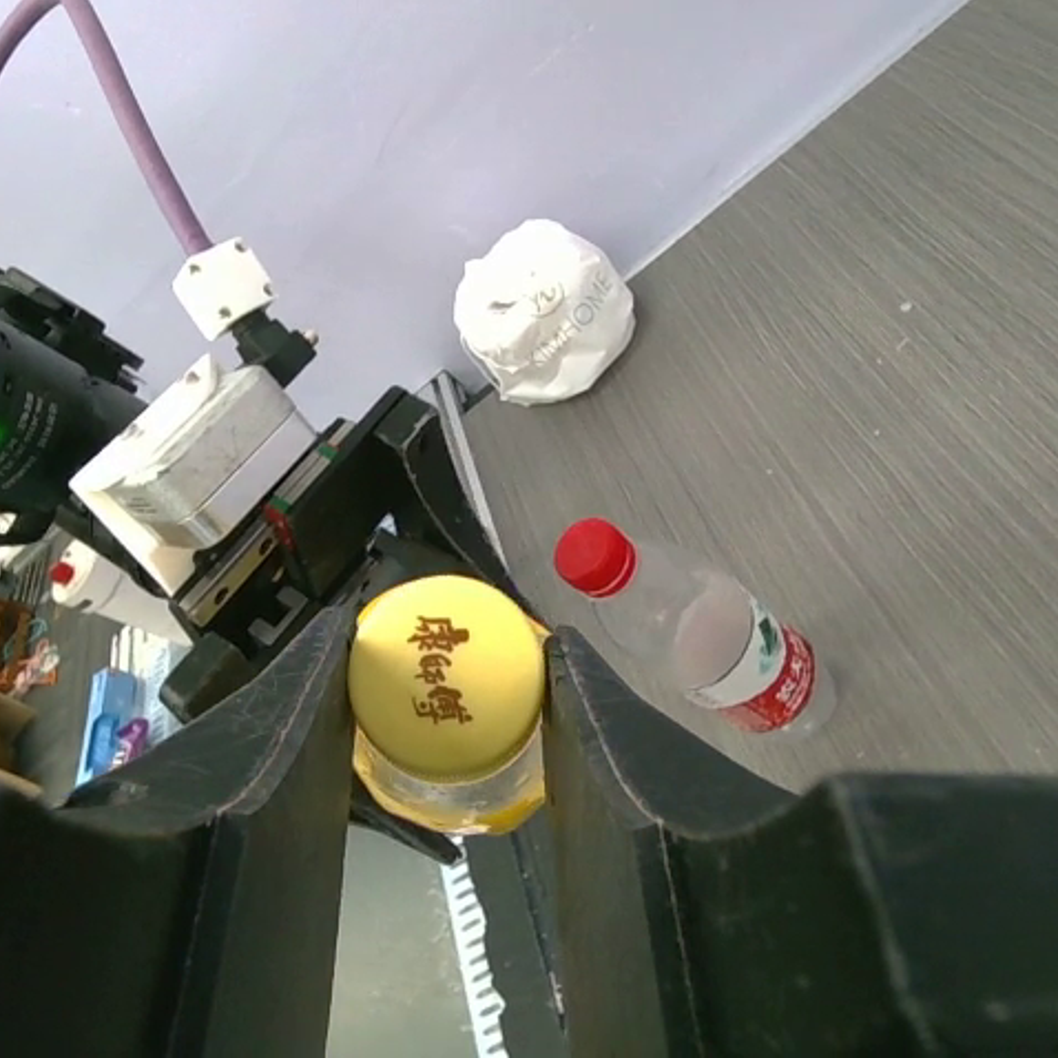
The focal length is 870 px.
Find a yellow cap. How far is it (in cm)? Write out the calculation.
Position in the image: (448, 654)
Edges: (445, 576), (445, 780)
Size in pixels = 780 - 576 = 204 px
Physical size ≈ 2.9 cm
Distance = focal length · physical size / size in pixels = 870 · 2.9 / 204 = 12.4 cm
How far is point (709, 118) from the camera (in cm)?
76.7
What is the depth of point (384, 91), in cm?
69.7
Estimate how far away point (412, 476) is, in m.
0.277
